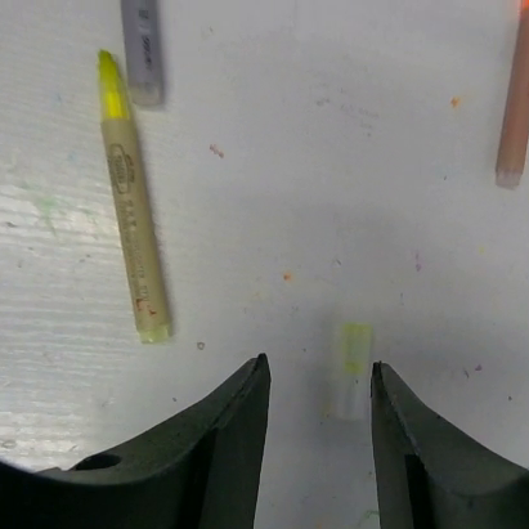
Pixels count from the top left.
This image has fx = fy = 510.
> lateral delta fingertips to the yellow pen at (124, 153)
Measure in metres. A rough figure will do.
Looks like 0.07 metres to the left.
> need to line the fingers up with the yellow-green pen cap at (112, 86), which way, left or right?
The yellow-green pen cap at (112, 86)? left.
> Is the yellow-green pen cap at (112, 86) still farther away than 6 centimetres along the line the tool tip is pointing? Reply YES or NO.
YES.
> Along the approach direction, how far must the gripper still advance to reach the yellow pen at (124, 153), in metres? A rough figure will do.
The yellow pen at (124, 153): 0.08 metres.
